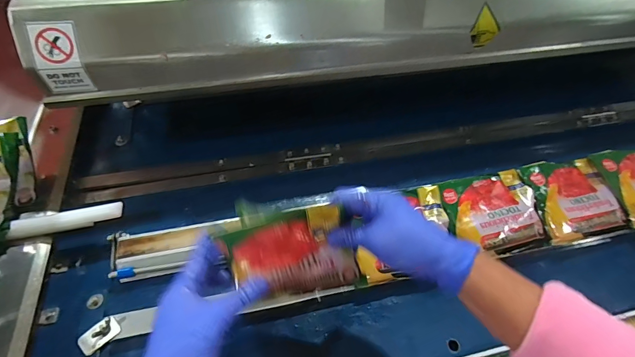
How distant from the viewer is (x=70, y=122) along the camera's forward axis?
1.948 ft

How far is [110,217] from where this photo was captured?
18.90 inches

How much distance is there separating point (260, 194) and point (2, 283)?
0.319 metres

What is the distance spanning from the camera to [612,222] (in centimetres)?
51.1

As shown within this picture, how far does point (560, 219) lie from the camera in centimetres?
50.5

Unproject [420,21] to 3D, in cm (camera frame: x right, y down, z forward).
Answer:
(14.7, -22.3, 49.6)

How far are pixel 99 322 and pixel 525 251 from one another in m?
0.550

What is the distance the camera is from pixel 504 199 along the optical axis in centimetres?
51.6

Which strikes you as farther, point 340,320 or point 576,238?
point 576,238

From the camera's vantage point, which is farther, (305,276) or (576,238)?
(576,238)

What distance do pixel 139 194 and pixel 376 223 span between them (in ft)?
1.243

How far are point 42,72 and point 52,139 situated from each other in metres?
0.167

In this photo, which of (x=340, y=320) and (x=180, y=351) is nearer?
(x=180, y=351)

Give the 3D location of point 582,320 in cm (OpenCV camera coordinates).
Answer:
(20.7, 11.1, 27.2)

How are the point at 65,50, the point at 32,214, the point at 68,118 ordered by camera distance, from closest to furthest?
the point at 65,50 → the point at 32,214 → the point at 68,118

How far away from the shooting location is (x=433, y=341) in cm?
43.7

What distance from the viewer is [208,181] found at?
56.2 centimetres

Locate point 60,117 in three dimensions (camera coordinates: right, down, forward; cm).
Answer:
(-40.7, -9.8, 59.4)

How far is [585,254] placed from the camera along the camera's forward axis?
49.9 centimetres

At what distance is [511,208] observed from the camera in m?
0.500

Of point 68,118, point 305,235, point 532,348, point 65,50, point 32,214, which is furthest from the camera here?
point 68,118

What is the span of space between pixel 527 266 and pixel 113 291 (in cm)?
54.4

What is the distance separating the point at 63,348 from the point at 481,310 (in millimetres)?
453
